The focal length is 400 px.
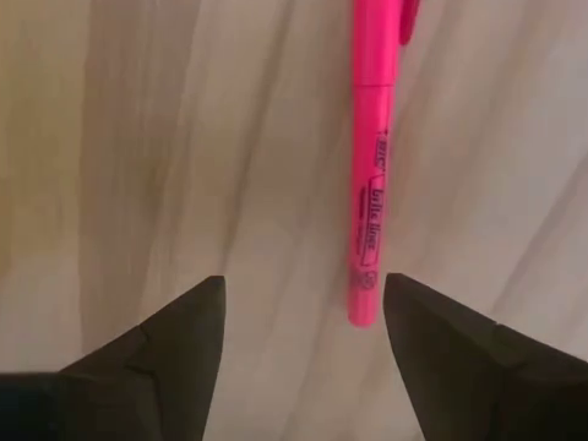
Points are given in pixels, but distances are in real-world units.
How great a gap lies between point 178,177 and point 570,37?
0.381ft

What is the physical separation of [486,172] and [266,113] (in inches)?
2.72

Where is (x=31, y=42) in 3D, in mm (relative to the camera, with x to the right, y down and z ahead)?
(-71, -49, 103)

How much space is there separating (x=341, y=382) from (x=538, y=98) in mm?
115

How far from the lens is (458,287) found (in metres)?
0.139

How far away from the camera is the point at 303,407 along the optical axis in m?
0.155

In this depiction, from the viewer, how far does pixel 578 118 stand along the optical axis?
120mm

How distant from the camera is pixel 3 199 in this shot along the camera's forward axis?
0.387 feet

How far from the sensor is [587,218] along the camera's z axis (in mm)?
132

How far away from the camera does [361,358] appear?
0.148 metres

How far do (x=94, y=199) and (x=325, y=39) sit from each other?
3.27 inches

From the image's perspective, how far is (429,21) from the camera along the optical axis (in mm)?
108

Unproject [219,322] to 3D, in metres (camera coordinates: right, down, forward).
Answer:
(-0.018, 0.024, 0.093)

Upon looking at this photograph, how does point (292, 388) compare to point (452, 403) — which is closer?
point (452, 403)

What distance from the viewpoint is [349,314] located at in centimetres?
13.7

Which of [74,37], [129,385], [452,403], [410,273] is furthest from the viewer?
[410,273]

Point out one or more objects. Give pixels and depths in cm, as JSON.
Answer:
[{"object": "pink marker", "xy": [373, 184], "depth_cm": 11.5}]

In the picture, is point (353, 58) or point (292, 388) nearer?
point (353, 58)
